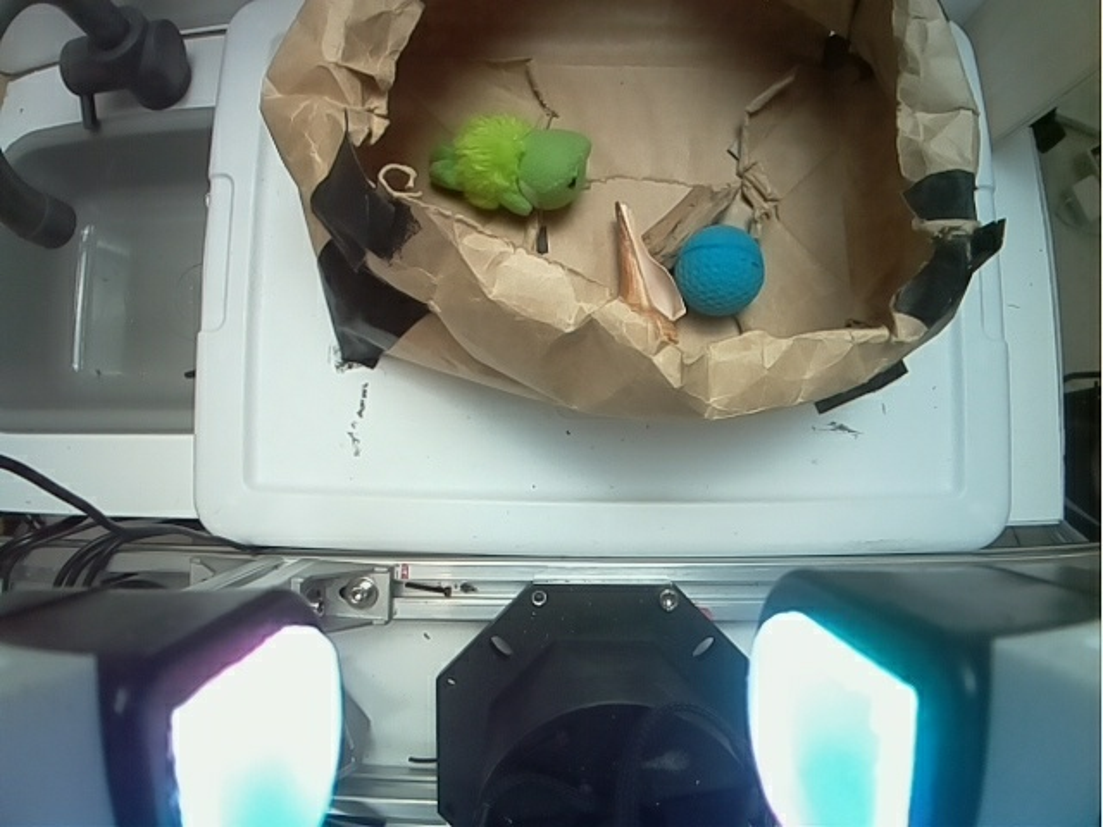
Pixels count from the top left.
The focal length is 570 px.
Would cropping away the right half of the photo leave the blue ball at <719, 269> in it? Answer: No.
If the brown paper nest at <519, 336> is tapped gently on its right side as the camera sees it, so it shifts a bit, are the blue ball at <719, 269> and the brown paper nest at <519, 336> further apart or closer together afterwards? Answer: Further apart.
